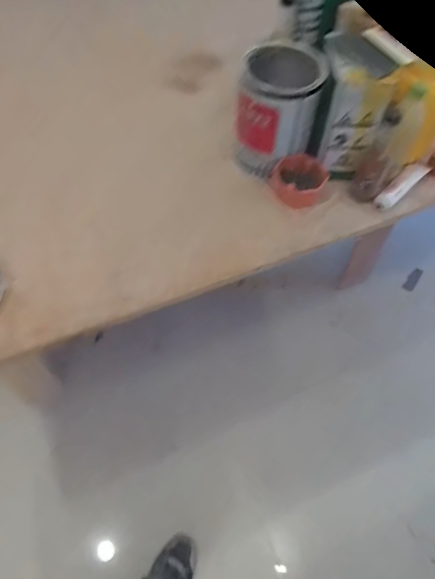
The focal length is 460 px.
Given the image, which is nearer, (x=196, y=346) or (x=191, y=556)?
(x=191, y=556)

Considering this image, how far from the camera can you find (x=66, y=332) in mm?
764

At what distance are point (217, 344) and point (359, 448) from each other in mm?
578

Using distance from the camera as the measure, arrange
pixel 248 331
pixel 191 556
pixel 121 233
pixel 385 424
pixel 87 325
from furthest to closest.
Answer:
pixel 248 331, pixel 385 424, pixel 191 556, pixel 121 233, pixel 87 325

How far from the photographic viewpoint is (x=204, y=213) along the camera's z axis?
0.90 m

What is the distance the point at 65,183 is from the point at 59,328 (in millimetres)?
332

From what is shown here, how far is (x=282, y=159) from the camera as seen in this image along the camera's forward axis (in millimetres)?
902

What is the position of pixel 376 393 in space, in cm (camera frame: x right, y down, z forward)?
(54.2, 35.5, 154.9)

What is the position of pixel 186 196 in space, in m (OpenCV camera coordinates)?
(-0.062, -0.184, 0.904)

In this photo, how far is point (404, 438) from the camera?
1.47 m

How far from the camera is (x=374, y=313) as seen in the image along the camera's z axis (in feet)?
5.42

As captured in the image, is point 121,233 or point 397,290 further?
point 397,290

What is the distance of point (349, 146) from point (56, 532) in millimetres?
1322

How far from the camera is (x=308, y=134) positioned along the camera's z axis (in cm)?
89.0

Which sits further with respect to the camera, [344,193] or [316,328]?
[316,328]

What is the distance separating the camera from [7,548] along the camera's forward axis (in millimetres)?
1318

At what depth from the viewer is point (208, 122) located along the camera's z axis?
0.96m

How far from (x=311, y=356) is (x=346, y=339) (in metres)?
0.14

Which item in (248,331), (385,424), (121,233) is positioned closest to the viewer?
(121,233)

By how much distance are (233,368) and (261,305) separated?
0.836 feet

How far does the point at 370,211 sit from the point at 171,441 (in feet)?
3.24

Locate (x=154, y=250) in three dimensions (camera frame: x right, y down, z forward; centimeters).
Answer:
(-12.0, -7.4, 87.5)

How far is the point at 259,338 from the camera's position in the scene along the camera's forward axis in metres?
1.65
